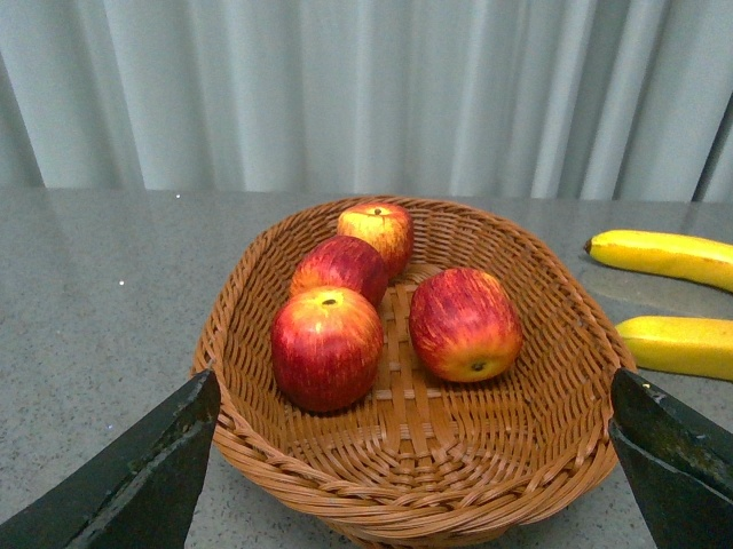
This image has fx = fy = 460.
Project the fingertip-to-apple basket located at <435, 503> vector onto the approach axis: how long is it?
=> 2.6 centimeters
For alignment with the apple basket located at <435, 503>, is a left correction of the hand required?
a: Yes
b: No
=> b
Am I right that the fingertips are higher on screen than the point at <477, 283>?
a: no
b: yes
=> a
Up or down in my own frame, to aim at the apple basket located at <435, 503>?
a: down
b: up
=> a
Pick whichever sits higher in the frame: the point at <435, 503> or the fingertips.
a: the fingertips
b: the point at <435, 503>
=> a
